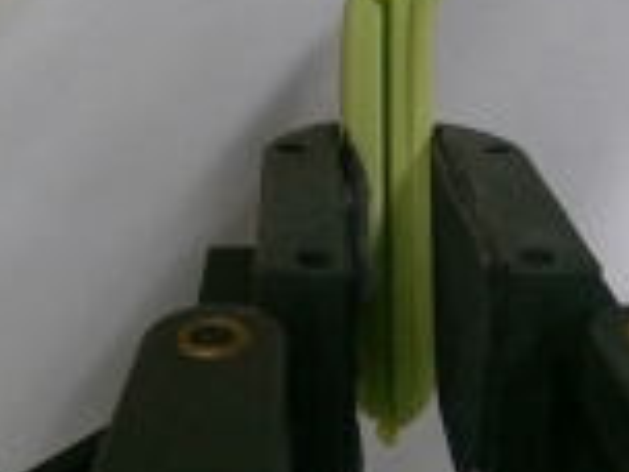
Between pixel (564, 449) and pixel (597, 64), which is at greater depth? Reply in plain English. Comparing how far pixel (564, 449) and pixel (597, 64) are from the camera, the farther is pixel (597, 64).
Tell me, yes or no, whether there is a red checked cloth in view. No, there is no red checked cloth in view.
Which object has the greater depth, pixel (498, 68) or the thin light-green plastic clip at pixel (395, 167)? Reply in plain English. Between the thin light-green plastic clip at pixel (395, 167) and pixel (498, 68), the one that lies farther from the camera is pixel (498, 68).
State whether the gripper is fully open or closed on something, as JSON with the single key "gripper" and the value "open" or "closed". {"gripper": "closed"}
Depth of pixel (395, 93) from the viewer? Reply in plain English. Pixel (395, 93) appears at a camera distance of 95 millimeters.
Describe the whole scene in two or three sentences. A long, thin, light-green object with a lengthwise groove and a small nub at its lower end sits between the two dark jaws of a gripper. The jaws have small round holes in them, and a brass-coloured ring is visible on the dark part at the lower left. The background is a plain, pale grey surface with a soft shadow on the left.
